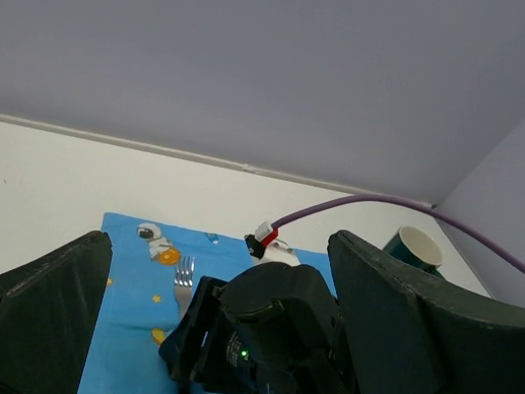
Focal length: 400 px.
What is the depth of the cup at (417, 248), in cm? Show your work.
Actual span ≈ 8.6 cm
Edges: (392, 237), (442, 259)
Apparent span = √((442 - 392)² + (259 - 237)²) = 55 px
Distance = focal length × actual span / apparent span = 400 × 8.6 / 55 = 62.5 cm
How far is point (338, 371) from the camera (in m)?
0.258
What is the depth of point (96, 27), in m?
0.593
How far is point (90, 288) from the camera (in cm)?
13.1
